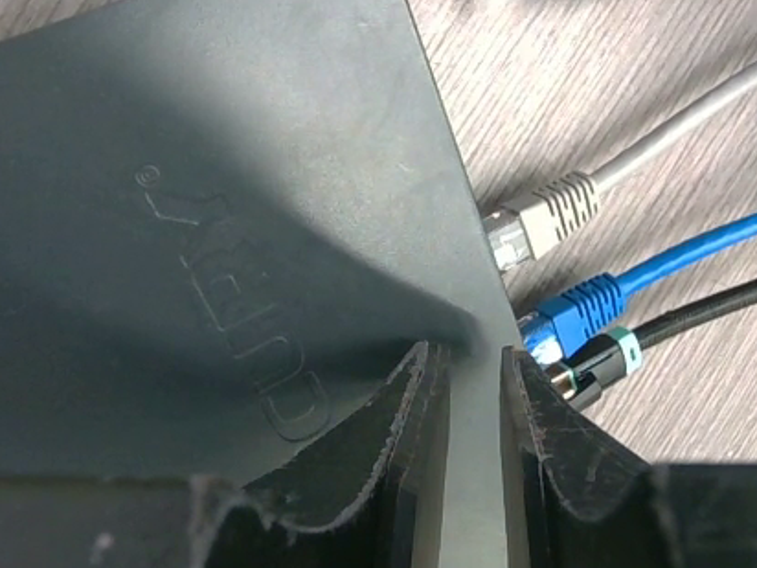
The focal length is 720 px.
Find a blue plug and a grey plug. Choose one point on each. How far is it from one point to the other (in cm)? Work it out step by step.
Blue plug: pixel (576, 313), depth ~ 17.9 cm
Grey plug: pixel (544, 215), depth ~ 16.6 cm
Difference in the image plane ~ 2.5 cm
Depth difference = 17.9 - 16.6 = 1.3 cm
Straight-line distance = sqrt(difference in the image plane**2 + depth difference**2) = sqrt(2.5**2 + 1.3**2) = 2.8 cm
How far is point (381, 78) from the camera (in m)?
0.132
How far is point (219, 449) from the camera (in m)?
0.135
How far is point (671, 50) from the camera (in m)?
0.191
